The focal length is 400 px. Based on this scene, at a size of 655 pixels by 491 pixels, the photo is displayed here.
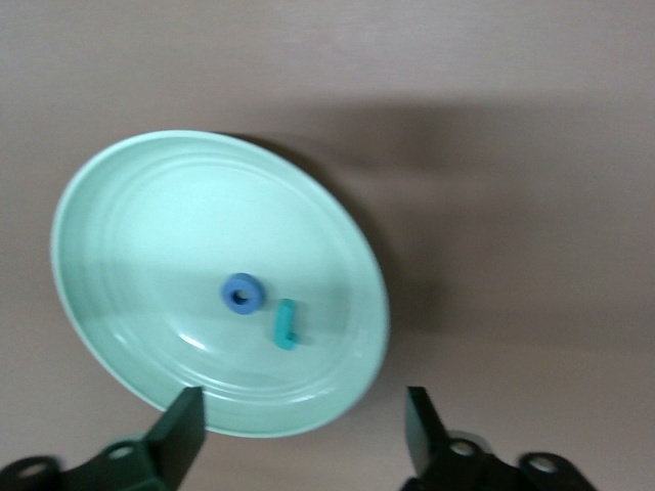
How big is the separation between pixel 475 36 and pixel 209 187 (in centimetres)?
14.8

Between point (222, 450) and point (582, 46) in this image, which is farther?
point (222, 450)

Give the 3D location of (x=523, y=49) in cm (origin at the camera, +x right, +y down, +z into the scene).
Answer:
(8.3, -8.7, 17.0)

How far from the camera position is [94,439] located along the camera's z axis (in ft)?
1.09

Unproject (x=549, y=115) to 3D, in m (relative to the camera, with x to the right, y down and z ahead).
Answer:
(0.099, -0.061, 0.179)

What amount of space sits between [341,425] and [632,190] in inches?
8.79

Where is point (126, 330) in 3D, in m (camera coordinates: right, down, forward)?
(-0.134, 0.053, 0.259)

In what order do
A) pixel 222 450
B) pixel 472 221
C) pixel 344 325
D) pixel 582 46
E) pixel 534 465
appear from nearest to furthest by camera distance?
pixel 534 465 → pixel 582 46 → pixel 472 221 → pixel 344 325 → pixel 222 450

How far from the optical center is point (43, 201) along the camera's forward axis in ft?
0.80

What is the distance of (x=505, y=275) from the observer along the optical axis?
21.3 centimetres

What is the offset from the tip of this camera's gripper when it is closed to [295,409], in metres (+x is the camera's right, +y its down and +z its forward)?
(-0.012, 0.039, 0.087)

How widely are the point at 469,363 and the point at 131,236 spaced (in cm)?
21.7

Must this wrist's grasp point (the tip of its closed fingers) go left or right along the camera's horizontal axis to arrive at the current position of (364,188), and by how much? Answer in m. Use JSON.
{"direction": "right", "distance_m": 0.028}

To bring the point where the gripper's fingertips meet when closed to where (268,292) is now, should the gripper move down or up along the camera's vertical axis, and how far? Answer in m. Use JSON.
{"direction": "up", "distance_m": 0.037}

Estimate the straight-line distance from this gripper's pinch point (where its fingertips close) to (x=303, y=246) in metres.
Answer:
0.08

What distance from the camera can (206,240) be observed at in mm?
229

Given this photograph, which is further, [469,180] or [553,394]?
[553,394]

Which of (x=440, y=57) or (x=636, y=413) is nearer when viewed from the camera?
(x=440, y=57)

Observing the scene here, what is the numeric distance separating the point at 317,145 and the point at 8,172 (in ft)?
0.63

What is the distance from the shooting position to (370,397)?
0.865ft

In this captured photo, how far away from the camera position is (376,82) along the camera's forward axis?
18.5 cm

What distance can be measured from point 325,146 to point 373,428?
0.635ft

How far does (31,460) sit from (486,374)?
223mm

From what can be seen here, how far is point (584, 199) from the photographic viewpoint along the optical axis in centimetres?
19.1

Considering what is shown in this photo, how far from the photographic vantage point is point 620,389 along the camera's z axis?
0.754ft

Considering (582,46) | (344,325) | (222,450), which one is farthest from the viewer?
(222,450)

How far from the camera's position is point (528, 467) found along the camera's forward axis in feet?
0.32
